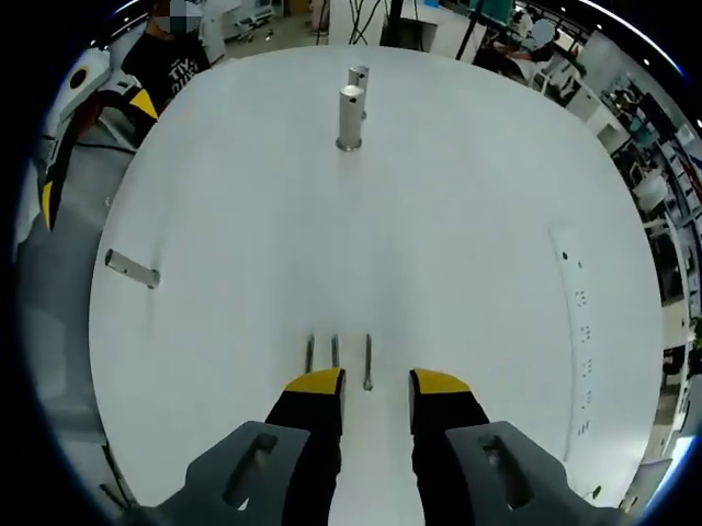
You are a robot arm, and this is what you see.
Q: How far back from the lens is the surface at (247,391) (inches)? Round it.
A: 5
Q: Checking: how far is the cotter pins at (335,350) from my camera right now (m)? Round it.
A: 0.15
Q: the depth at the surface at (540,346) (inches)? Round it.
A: 7
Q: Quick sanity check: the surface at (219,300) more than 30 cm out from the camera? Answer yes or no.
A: no
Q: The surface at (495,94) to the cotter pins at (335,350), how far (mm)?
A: 504
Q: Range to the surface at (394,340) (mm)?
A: 160
